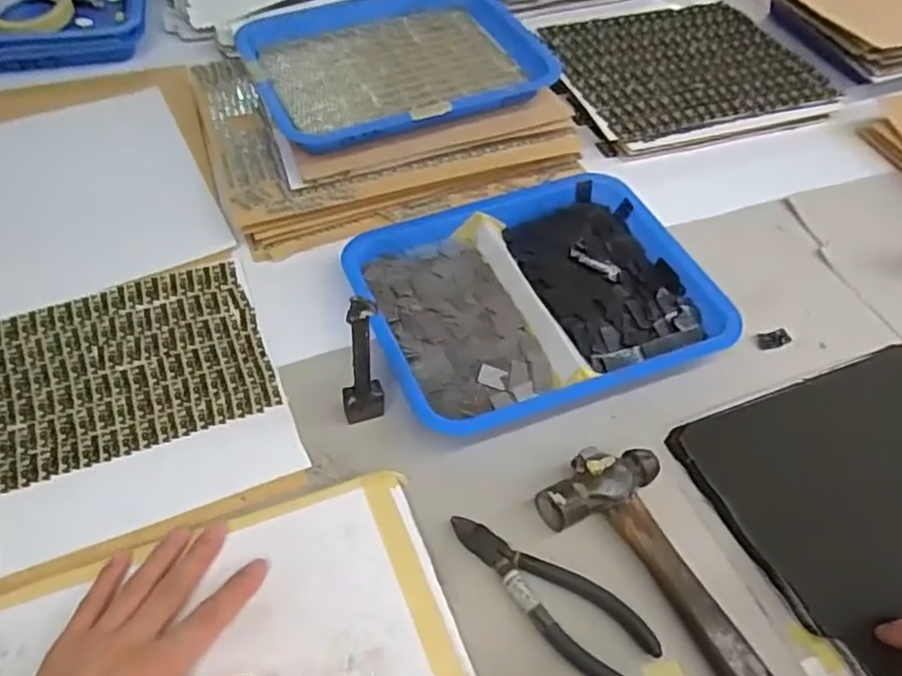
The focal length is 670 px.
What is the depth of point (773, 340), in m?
0.559
